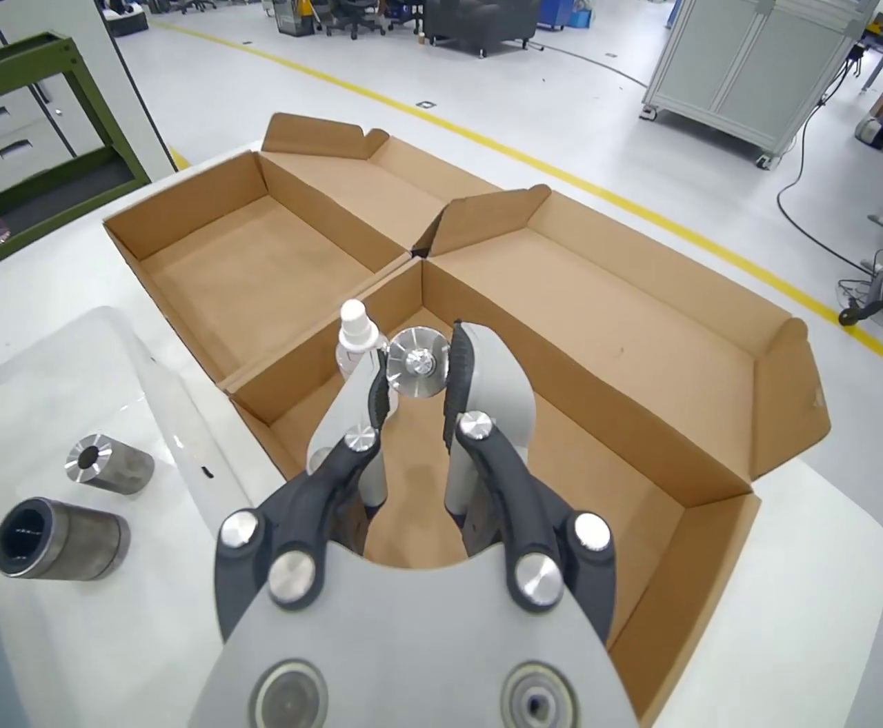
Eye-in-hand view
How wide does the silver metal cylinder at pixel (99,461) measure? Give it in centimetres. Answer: 3.9
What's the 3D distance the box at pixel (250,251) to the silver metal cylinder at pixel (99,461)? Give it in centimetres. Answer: 28.5
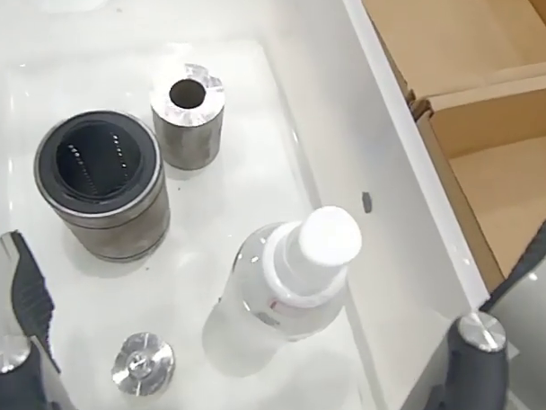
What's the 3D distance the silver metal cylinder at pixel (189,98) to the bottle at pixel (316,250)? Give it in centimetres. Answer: 14.7
